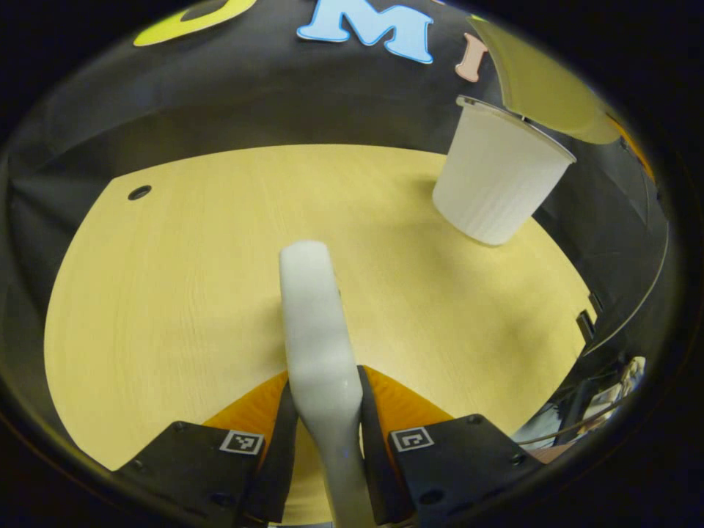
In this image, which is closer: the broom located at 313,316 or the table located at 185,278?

The broom

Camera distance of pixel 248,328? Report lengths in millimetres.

233 millimetres

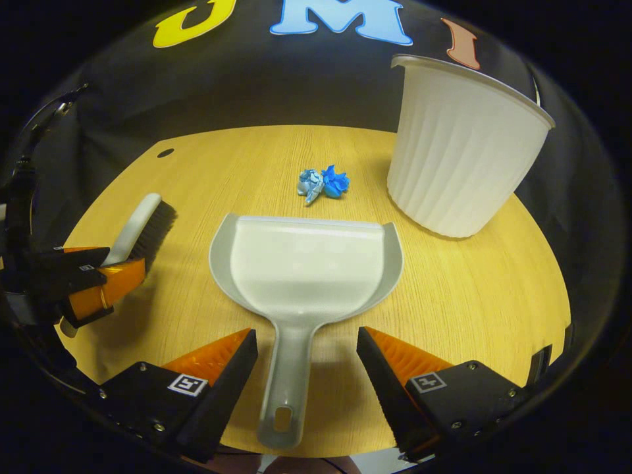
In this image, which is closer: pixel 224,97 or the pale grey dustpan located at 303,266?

The pale grey dustpan located at 303,266

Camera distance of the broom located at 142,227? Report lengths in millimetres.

188 millimetres

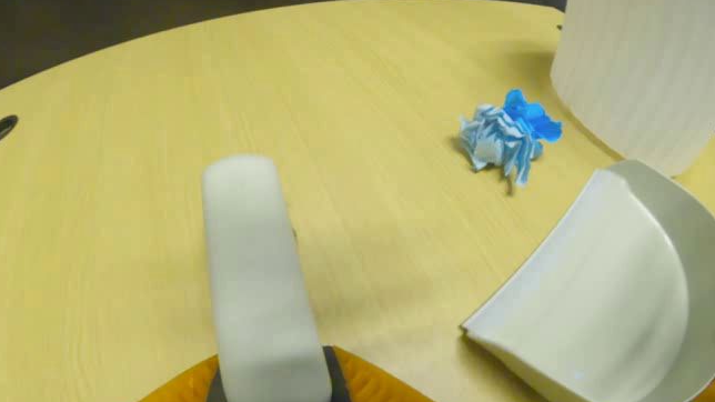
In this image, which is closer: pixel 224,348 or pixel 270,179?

Pixel 224,348

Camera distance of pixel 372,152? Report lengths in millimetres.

252 millimetres

